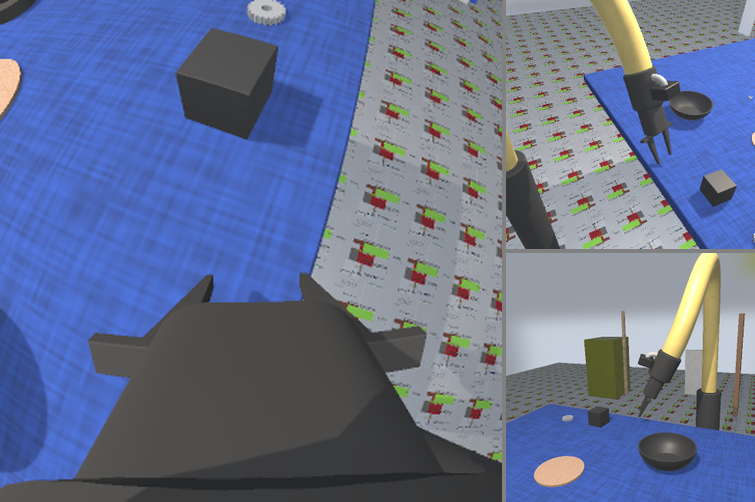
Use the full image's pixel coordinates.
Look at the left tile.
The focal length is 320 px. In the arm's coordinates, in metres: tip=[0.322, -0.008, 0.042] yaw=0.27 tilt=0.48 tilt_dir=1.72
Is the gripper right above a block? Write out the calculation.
Block: pixel (227, 81)
Going straight down, the gripper lands at: (253, 286)
Error right in the image ≈ -0.014 m
Error up in the image ≈ 0.102 m
Image right, in the arm's axes = (cos(yaw), sin(yaw)) = (cos(0.27), sin(0.27)) = (0.964, 0.267)
Image up, in the arm's axes = (-sin(yaw), cos(yaw)) = (-0.267, 0.964)
Move = error right × image right + error up × image up = -0.014 × (0.964, 0.267) + 0.102 × (-0.267, 0.964) = (-0.041, 0.095) m
Target = tip + move = (0.322, -0.008) + (-0.041, 0.095) = (0.281, 0.087) m
Length of the move = √((-0.041)² + 0.095²) = 0.103 m
Lined up (within 0.02 m)? 0.103 ≥ 0.02, so no
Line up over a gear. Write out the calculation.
Gear: pixel (266, 11)
Going straight down, the gripper lands at: (253, 286)
Error right in the image ≈ 0.016 m
Error up in the image ≈ 0.223 m
Image right, in the arm's axes = (cos(yaw), sin(yaw)) = (cos(0.27), sin(0.27)) = (0.964, 0.267)
Image up, in the arm's axes = (-sin(yaw), cos(yaw)) = (-0.267, 0.964)
Move = error right × image right + error up × image up = 0.016 × (0.964, 0.267) + 0.223 × (-0.267, 0.964) = (-0.044, 0.219) m
Target = tip + move = (0.322, -0.008) + (-0.044, 0.219) = (0.278, 0.211) m
Length of the move = √((-0.044)² + 0.219²) = 0.223 m
Lined up already (within 0.02 m)? 0.223 ≥ 0.02, so no
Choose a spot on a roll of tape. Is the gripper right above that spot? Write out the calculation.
Roll of tape: pixel (14, 5)
Going straight down, the gripper lands at: (253, 286)
Error right in the image ≈ -0.264 m
Error up in the image ≈ 0.286 m
Image right, in the arm's axes = (cos(yaw), sin(yaw)) = (cos(0.27), sin(0.27)) = (0.964, 0.267)
Image up, in the arm's axes = (-sin(yaw), cos(yaw)) = (-0.267, 0.964)
Move = error right × image right + error up × image up = -0.264 × (0.964, 0.267) + 0.286 × (-0.267, 0.964) = (-0.331, 0.205) m
Target = tip + move = (0.322, -0.008) + (-0.331, 0.205) = (-0.009, 0.197) m
Length of the move = √((-0.331)² + 0.205²) = 0.389 m
Lined up (within 0.02 m)? 0.389 ≥ 0.02, so no
